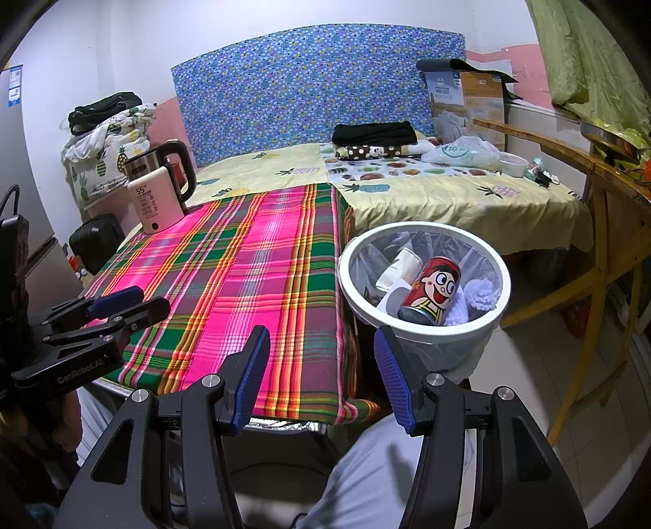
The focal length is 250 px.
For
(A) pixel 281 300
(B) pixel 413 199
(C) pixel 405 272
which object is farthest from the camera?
(B) pixel 413 199

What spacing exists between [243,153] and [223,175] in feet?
1.204

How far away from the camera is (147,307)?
0.149 metres

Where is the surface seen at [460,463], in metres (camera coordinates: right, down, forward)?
(0.035, 0.048, 0.041)

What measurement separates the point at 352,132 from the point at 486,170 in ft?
2.219

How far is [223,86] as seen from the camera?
1.191 m

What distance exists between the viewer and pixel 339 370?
0.228 metres

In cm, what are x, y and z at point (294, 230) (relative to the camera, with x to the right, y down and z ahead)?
(-4.2, -7.1, 44.6)

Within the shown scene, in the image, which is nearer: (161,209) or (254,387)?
(254,387)

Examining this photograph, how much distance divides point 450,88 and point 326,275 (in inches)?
49.79

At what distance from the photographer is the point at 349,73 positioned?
3.773 ft

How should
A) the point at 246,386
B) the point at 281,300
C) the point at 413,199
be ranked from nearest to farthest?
the point at 246,386
the point at 281,300
the point at 413,199

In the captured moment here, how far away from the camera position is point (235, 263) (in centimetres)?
38.4

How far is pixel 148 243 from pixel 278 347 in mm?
484

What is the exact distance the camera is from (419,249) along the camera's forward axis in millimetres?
417

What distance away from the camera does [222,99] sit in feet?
4.083

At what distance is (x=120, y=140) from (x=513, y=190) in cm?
171.0

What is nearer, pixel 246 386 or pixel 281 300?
pixel 246 386

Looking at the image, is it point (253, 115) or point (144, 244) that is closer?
point (144, 244)

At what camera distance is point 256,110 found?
4.280 ft

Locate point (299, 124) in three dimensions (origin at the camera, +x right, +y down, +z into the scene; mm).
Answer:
(-118, -901, 1366)

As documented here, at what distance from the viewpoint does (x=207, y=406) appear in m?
0.063

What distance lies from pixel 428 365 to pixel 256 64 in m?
1.687
